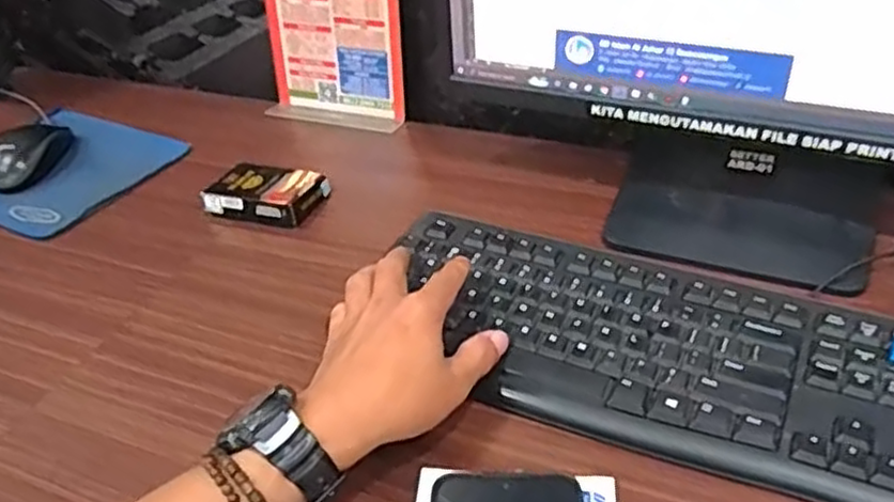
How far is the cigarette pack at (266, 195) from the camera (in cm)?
64.3
